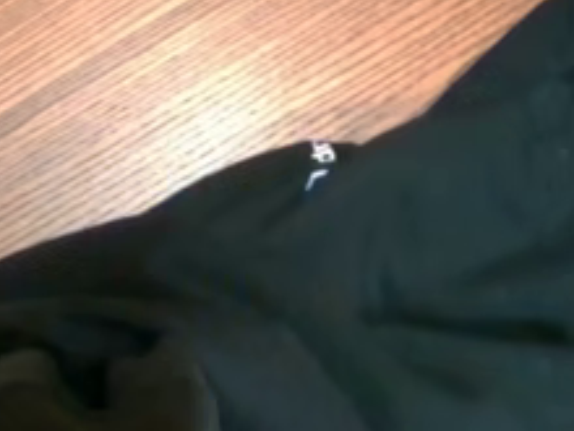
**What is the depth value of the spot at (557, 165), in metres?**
0.409 m

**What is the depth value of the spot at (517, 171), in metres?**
0.405 m

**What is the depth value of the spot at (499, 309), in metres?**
0.387 m

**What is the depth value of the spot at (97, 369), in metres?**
0.343 m

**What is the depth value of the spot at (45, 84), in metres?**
0.389 m

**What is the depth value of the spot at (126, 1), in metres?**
0.402 m

